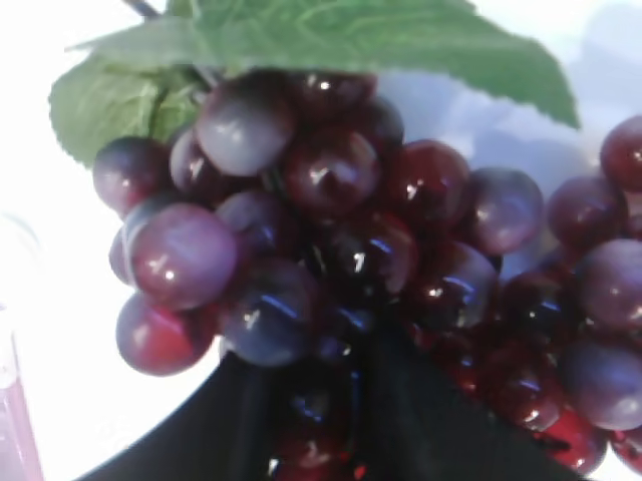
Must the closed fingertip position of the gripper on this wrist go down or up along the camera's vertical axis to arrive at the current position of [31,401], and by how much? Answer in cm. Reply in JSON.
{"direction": "down", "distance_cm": 3.2}

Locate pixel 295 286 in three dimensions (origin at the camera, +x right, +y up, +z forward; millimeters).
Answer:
(-4, -10, 78)

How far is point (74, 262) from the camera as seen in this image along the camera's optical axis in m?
0.144

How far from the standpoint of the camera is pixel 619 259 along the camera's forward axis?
0.094 meters

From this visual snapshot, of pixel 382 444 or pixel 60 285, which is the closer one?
pixel 382 444

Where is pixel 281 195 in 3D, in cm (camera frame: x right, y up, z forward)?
(-0.7, 0.5, 8.9)

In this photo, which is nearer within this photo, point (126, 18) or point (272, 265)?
point (272, 265)

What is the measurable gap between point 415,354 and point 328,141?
42 mm

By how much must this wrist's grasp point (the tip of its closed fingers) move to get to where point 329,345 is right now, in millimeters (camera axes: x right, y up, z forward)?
(2, 4, -35)

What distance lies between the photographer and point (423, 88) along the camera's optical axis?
12.7cm

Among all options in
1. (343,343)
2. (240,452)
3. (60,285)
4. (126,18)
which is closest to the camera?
(240,452)

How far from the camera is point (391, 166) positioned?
93 mm

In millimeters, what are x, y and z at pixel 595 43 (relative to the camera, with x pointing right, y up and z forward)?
(67, 44, 122)

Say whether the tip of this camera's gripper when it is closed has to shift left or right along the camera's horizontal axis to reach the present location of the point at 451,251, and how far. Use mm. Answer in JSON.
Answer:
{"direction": "right", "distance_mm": 26}

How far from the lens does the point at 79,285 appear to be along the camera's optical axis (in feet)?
0.477

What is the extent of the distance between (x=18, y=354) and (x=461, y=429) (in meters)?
0.141

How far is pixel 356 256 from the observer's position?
8.4 cm

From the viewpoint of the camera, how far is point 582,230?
0.106 m

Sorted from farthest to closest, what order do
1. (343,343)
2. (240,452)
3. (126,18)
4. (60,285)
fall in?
1. (60,285)
2. (126,18)
3. (343,343)
4. (240,452)

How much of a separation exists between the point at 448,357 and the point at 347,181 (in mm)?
43

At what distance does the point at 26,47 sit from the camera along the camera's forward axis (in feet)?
0.422

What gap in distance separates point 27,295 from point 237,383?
0.316ft

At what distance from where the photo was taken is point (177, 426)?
0.072 meters

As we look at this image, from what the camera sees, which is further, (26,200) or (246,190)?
(26,200)

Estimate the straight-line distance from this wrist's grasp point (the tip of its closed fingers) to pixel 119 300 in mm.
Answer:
64
